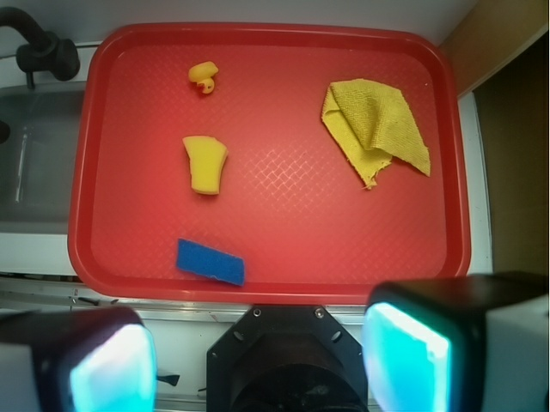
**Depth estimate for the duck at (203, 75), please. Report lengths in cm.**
30.0

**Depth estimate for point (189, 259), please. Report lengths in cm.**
27.9

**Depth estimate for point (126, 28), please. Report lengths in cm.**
31.4

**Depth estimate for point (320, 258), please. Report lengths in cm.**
29.7

